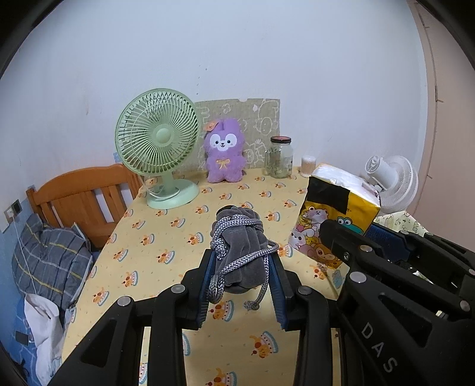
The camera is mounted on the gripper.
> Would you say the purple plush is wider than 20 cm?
no
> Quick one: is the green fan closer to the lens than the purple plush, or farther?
closer
